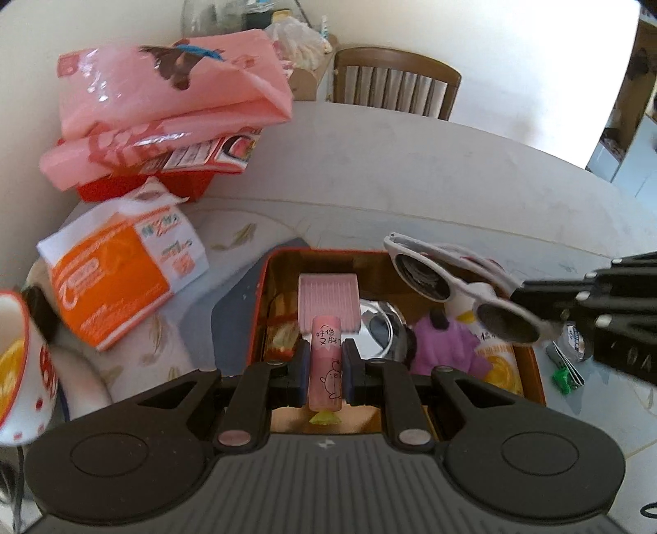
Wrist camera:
Input: Is the separation between the red-rimmed brown tray at <283, 254> and the camera under 11 inches?
Output: yes
Input: At what distance from the camera does point <148, 135> appear in inches? Digits only.
Output: 8.2
Input: What's the depth of point <154, 240> in this frame in inches? Digits only.
Output: 8.2
Input: Which is closest to the camera between point <287, 517> and point <559, 245>?
Output: point <287, 517>
Input: How far from the camera would you say point <241, 311> is in inches? Digits only.
Output: 9.9
